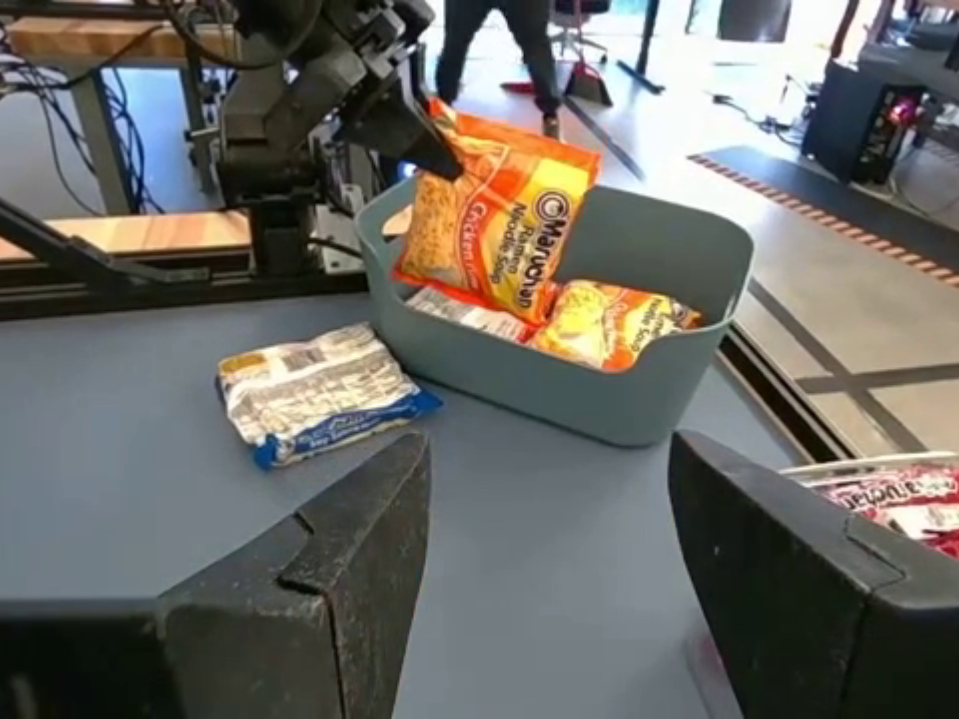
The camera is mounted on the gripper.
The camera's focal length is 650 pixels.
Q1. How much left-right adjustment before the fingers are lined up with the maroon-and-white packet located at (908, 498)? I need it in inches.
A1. 6.8 to the right

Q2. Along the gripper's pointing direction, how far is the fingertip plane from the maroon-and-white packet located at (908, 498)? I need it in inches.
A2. 6.2

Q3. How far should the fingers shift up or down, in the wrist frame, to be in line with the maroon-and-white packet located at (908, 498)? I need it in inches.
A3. 4.3 down

